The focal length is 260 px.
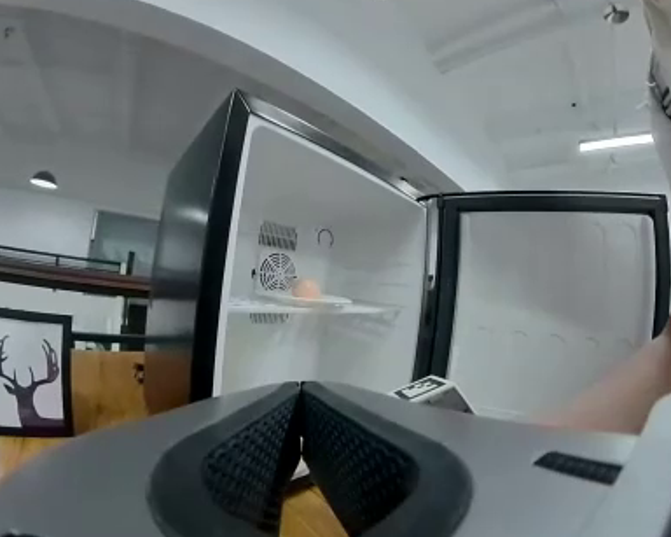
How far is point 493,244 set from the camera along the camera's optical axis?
418mm

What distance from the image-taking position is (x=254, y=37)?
3.169 ft

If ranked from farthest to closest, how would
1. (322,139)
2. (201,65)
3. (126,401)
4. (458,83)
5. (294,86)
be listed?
(458,83), (201,65), (294,86), (126,401), (322,139)

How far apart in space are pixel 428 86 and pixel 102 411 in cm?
284.6

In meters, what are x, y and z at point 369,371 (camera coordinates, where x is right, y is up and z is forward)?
(0.072, -0.210, 0.524)

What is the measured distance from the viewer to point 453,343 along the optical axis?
1.424 feet

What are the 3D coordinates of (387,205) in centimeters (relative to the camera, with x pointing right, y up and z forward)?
(8.9, 10.6, 44.2)

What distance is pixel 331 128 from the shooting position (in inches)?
125.77

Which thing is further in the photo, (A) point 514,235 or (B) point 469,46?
(B) point 469,46

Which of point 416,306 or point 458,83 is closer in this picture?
point 416,306

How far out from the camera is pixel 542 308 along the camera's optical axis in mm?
372

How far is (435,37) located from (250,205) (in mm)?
2958

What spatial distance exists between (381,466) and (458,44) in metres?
3.33

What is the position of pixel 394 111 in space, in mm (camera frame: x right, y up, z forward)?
(434, 1096, 1683)

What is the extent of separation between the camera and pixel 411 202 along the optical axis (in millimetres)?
432

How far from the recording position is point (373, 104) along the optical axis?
1.53m

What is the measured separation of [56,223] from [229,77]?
149.87 inches

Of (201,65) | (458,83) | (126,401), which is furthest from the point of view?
(458,83)

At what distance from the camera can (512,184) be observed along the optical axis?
3.79 m

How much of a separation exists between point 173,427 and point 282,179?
0.35 m

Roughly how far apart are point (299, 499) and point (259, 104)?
1.633 ft

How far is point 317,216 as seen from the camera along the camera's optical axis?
0.54 metres
